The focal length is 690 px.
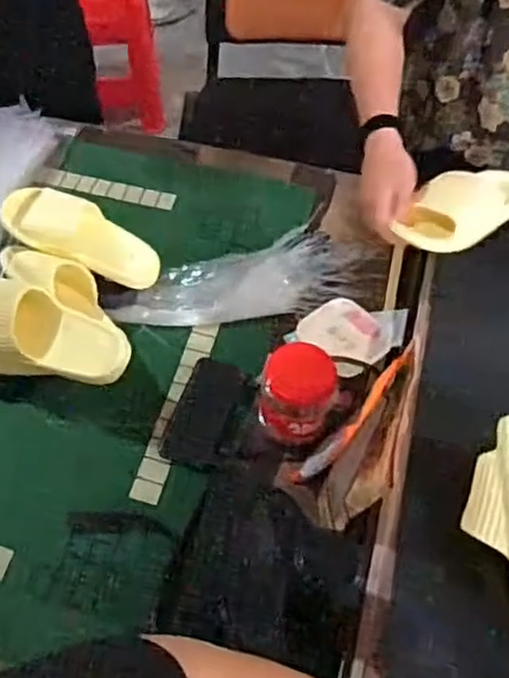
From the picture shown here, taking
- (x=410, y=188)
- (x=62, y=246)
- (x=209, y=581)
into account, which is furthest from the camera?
(x=62, y=246)

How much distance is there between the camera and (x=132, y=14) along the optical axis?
6.807ft

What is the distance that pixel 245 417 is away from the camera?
935 mm

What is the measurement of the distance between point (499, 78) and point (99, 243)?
0.594 metres

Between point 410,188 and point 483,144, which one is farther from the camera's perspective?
point 483,144

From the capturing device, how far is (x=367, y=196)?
908mm

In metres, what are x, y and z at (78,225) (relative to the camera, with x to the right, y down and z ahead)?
(-0.266, -0.172, 1.000)

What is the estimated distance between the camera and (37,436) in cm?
91.7

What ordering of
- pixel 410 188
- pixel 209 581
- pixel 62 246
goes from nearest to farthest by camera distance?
pixel 209 581, pixel 410 188, pixel 62 246

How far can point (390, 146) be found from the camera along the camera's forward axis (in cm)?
91.4

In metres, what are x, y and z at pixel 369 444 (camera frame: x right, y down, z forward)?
(0.125, 0.119, 0.815)

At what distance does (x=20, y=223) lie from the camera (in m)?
0.967

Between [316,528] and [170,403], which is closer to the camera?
[316,528]

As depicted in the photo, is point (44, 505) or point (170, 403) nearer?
point (44, 505)

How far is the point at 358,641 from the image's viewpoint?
0.725 metres

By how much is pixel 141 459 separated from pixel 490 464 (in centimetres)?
42.3

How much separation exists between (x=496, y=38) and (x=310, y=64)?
1.648 m

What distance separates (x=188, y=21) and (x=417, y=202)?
2.152 meters

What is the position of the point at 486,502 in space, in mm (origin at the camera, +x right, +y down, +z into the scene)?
(229, 164, 747)

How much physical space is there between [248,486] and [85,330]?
287 mm

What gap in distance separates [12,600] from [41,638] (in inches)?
2.38

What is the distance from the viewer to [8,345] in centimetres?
85.4

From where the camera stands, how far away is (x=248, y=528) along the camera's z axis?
2.737ft
